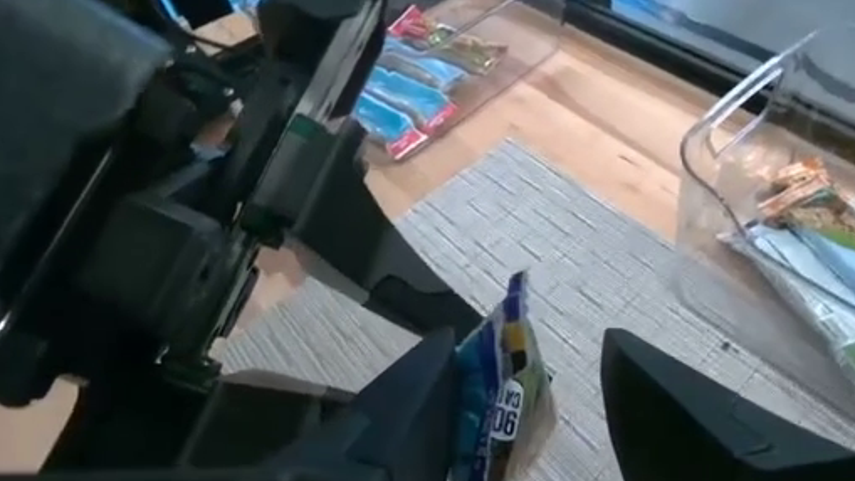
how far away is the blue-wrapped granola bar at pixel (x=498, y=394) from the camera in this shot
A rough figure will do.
9 cm from the camera.

